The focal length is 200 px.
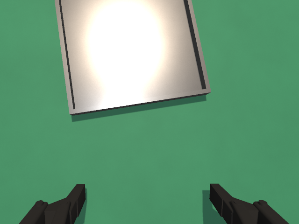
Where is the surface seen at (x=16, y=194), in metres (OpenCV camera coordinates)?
(-0.105, 0.065, 0.148)

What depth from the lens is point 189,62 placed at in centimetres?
17.7

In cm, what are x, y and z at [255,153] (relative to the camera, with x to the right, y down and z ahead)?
(9.1, 3.6, 17.9)

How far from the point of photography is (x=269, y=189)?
17.6 cm

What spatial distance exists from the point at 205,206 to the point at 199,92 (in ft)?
0.31

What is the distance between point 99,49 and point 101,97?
4.3 centimetres

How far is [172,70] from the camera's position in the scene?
0.572ft

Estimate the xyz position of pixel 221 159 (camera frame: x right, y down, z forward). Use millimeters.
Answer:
(61, 41, 174)

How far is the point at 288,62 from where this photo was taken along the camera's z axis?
19.4 centimetres

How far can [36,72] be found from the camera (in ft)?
0.53

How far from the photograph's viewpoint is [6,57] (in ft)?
0.52

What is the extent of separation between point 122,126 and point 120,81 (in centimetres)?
3.8

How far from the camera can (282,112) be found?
18.7cm

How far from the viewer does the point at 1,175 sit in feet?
0.48

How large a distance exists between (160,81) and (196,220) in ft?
0.39

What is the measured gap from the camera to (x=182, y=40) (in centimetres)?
17.9

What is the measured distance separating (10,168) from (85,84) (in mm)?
90

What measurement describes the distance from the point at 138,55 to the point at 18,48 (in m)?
0.10
